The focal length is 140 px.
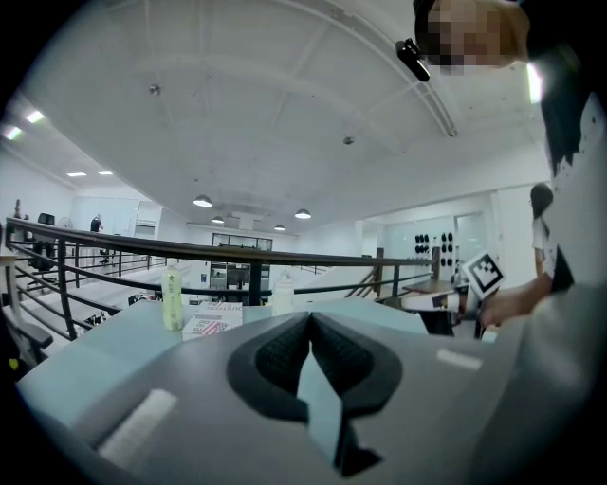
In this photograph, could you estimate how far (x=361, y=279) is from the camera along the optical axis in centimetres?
335.5

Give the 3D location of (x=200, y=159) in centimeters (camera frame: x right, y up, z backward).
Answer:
(-297.6, 230.7, -311.1)

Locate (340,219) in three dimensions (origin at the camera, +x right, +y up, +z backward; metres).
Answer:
(1.137, 0.788, -4.791)

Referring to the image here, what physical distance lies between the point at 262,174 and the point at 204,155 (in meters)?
1.80

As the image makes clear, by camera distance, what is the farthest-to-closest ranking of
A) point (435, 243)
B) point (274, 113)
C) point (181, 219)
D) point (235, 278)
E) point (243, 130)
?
point (235, 278) > point (181, 219) > point (435, 243) > point (243, 130) > point (274, 113)

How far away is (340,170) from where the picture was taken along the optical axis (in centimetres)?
399.9

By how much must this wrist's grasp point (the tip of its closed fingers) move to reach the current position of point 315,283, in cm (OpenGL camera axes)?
(14.7, -78.9, -272.1)

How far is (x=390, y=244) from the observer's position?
203.39 inches

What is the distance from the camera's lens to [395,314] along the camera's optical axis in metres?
0.60

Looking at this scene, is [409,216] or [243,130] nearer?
[243,130]

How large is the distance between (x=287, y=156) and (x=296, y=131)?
874 mm

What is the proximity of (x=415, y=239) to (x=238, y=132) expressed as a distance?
609.5cm

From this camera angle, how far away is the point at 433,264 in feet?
7.41

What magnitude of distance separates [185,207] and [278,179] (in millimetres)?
4717

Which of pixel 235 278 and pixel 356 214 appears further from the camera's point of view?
pixel 235 278

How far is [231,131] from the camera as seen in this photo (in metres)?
2.51

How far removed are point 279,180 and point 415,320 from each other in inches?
194.45

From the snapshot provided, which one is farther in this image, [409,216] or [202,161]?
[409,216]

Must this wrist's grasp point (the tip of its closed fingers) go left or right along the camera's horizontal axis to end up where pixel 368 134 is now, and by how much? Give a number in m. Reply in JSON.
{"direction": "right", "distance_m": 1.336}

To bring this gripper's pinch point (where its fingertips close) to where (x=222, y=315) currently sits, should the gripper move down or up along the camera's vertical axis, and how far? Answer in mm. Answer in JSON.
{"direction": "down", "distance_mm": 202}

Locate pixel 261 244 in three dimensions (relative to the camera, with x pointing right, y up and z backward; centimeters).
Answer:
(-232.6, -13.1, -698.8)

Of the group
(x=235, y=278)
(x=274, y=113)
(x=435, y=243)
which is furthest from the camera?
(x=235, y=278)

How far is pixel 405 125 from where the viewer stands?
6.900 ft

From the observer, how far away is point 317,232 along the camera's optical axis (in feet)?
20.78

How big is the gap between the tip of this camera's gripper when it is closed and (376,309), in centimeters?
74.4

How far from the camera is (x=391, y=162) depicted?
10.276 ft

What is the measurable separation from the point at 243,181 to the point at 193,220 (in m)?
4.14
